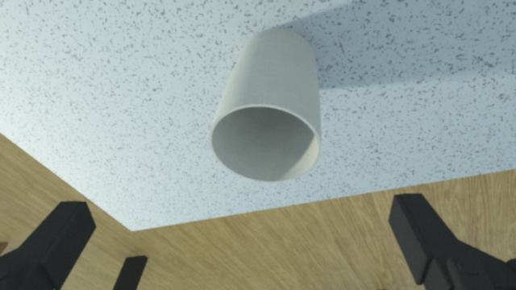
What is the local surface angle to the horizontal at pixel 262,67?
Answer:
88 deg
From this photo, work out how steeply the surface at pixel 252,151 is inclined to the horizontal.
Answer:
89 deg
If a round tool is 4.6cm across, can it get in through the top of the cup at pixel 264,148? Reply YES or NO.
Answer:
YES
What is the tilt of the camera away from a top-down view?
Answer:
47 deg
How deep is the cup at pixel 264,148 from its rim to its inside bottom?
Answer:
10.5cm
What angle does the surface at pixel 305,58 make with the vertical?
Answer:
4 deg
